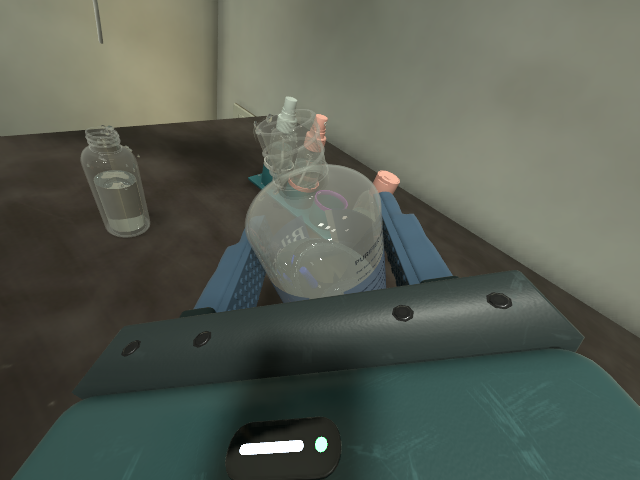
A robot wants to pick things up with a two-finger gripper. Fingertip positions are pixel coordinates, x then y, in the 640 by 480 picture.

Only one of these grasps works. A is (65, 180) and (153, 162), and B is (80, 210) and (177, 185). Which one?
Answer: A

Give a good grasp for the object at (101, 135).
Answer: [[63, 170], [151, 165]]

